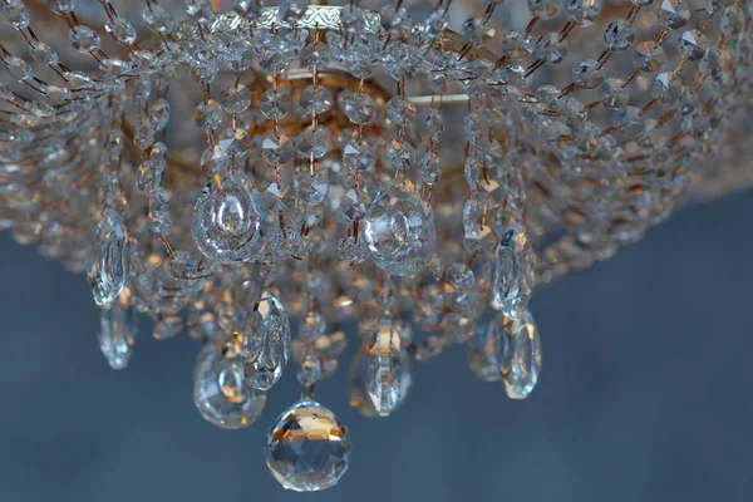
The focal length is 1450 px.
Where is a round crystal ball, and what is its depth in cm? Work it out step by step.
Pixel: (308, 447)
Endpoints: (306, 399), (309, 491)
Apparent size = sqrt((309 - 306)^2 + (491 - 399)^2) = 92 px
Physical size: about 4.2 cm
Distance from the camera = focal length * physical size / apparent size = 1450 * 4.2 / 92 = 66.2 cm
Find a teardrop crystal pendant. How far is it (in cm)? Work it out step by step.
Pixel: (266, 343)
Endpoints: (261, 389), (271, 293)
Apparent size = sqrt((271 - 261)^2 + (389 - 293)^2) = 97 px
Physical size: about 4.3 cm
Distance from the camera = focal length * physical size / apparent size = 1450 * 4.3 / 97 = 64.3 cm
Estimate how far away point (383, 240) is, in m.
0.595
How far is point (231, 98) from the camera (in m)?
0.609
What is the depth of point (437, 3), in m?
0.571
